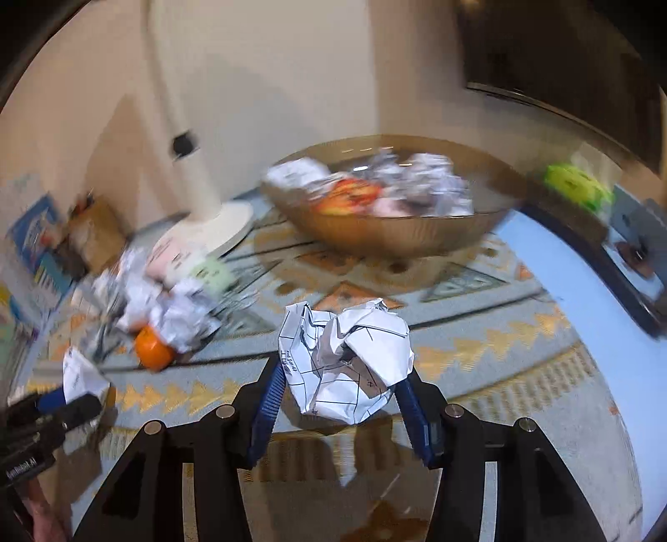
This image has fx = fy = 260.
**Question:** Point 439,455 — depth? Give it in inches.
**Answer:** approximately 2.4 inches

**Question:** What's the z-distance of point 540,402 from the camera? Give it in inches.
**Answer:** approximately 4.6 inches

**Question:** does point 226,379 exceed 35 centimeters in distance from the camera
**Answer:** no

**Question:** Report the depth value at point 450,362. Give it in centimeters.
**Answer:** approximately 15.2 centimeters

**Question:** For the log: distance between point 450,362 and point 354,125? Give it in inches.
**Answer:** approximately 13.5 inches

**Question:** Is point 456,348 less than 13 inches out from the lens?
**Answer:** yes

